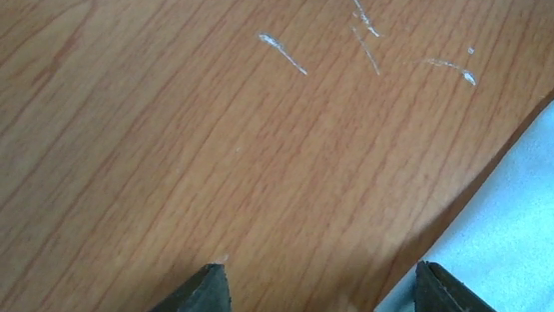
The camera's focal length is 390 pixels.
gripper pushed 0.74cm where it points... still short of the light blue cloth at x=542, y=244?
Answer: Yes
How far sideways must you move the gripper to be aligned with the light blue cloth? Round it. Answer in a sentence.
Answer: The left-right offset of the light blue cloth with respect to the end effector is 6cm to the right.
